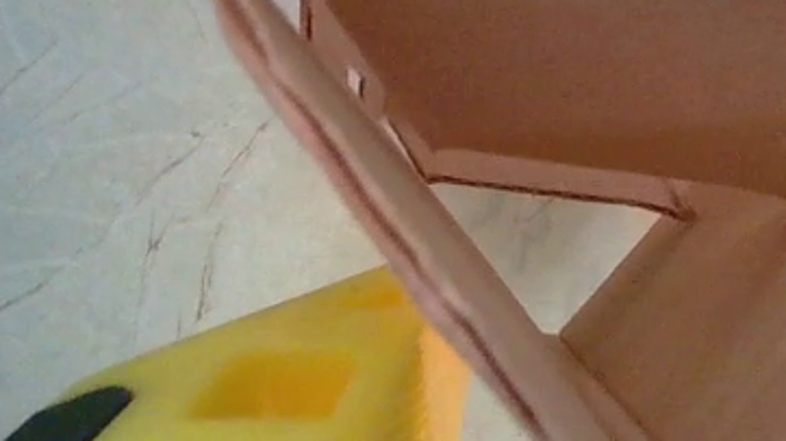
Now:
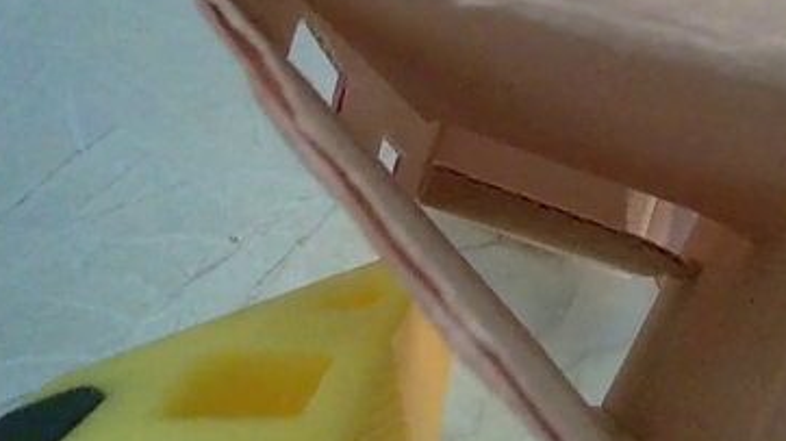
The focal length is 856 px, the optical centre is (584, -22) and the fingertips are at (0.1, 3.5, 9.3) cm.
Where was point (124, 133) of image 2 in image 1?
[68, 45]
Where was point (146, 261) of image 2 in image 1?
[111, 164]
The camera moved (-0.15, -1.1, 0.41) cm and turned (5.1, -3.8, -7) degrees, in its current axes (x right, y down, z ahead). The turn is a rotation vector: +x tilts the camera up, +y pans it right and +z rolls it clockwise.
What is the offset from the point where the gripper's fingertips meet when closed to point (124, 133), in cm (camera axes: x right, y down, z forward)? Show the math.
Match in image 1: (68, 45)
Lens distortion: small
Without the rotation = (68, 45) rotated by (-5.1, 3.8, 7) degrees = (130, 60)
Disparity in y = 60 - 133 = -73 px
Pixels from centre = 60 - (-22) = 82 px
Depth = (focal length × move down - pixels from centre × move ahead) / disparity = (856 × (-1.1) - 82 × 0.41) / (-73) = (-941.6 - 33.62) / (-73) = -975.22 / (-73) = 13.4 cm
Right of the camera = (x - centre x) × depth / focal length = (124 - 584) × 13.4 / 856 = -7.2 cm
Down from the camera = (y - centre y) × depth / focal length = (133 - (-22)) × 13.4 / 856 = 2.4 cm
From the fingertips = (right, down, depth) - fingertips = (-7.2, 2.4, 13.4) - (0.1, 3.5, 9.3) = (-7.3, -1.1, 4.1) cm
Is that point where the fingertips would close? no
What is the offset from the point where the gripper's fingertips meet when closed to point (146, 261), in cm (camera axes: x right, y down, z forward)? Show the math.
Match in image 1: (111, 164)
Lens distortion: small
Without the rotation = (111, 164) rotated by (-5.1, 3.8, 7) degrees = (151, 182)
Disparity in y = 182 - 261 = -79 px
Pixels from centre = 182 - (-22) = 204 px
Depth = (focal length × move down - pixels from centre × move ahead) / disparity = (856 × (-1.1) - 204 × 0.41) / (-79) = (-941.6 - 83.64) / (-79) = -1025.24 / (-79) = 13.0 cm
Right of the camera = (x - centre x) × depth / focal length = (146 - 584) × 13.0 / 856 = -6.7 cm
Down from the camera = (y - centre y) × depth / focal length = (261 - (-22)) × 13.0 / 856 = 4.3 cm
From the fingertips = (right, down, depth) - fingertips = (-6.7, 4.3, 13.0) - (0.1, 3.5, 9.3) = (-6.8, 0.8, 3.7) cm
Is that point where the fingertips would close? no
